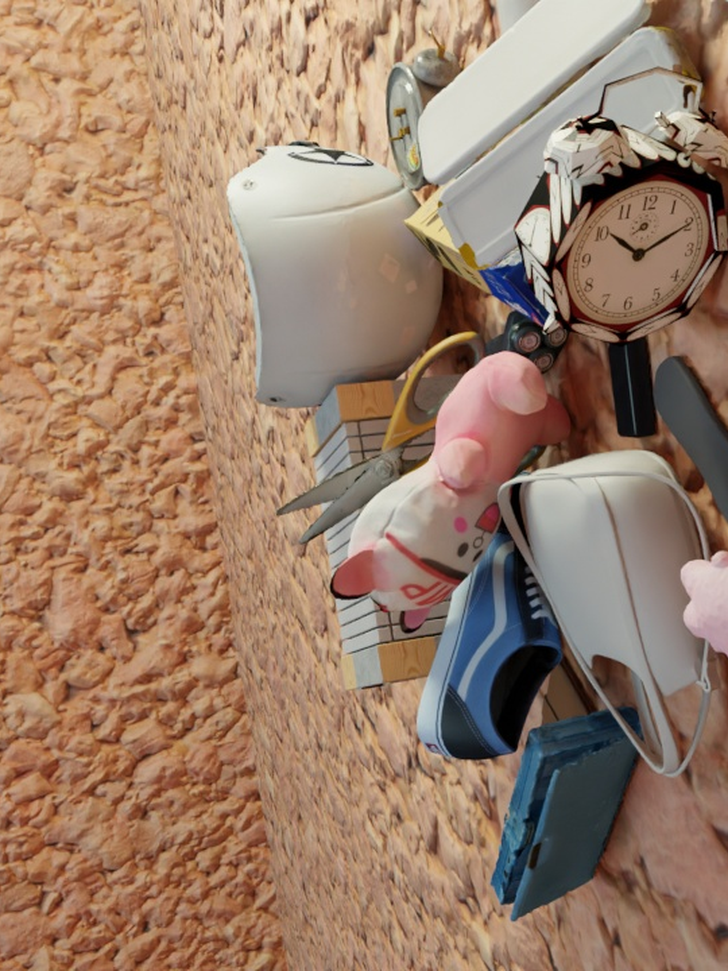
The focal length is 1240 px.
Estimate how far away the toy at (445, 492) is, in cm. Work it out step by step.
Edges: (525, 357), (342, 598)
True size ≈ 21.9 cm
Size in the image = √((525 - 342)² + (598 - 357)²) = 303 px
Depth = focal length · true size / size in the image = 1240 · 21.9 / 303 = 89.6 cm
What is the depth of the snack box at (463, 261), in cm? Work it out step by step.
Edges: (406, 220), (547, 316)
True size ≈ 12.7 cm
Size in the image = √((547 - 406)² + (316 - 220)²) = 171 px
Depth = focal length · true size / size in the image = 1240 · 12.7 / 171 = 92.1 cm
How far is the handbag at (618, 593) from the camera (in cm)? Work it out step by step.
Edges: (534, 471), (684, 770)
True size ≈ 22.0 cm
Size in the image = √((684 - 534)² + (770 - 471)²) = 335 px
Depth = focal length · true size / size in the image = 1240 · 22.0 / 335 = 81.4 cm
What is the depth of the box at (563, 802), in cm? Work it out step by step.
Edges: (591, 713), (536, 908)
True size ≈ 15.9 cm
Size in the image = √((591 - 536)² + (908 - 713)²) = 203 px
Depth = focal length · true size / size in the image = 1240 · 15.9 / 203 = 97.1 cm
